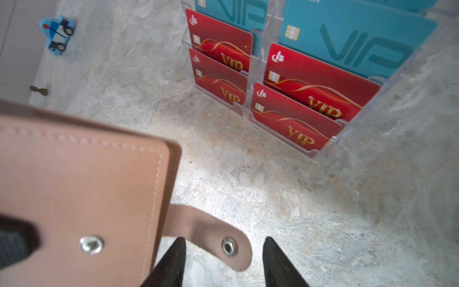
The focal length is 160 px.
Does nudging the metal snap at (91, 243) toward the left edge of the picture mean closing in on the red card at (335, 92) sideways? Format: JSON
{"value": "no"}
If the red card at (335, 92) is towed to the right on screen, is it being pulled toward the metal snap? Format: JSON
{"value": "no"}
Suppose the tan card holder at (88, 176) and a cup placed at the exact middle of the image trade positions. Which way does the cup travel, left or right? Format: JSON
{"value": "left"}
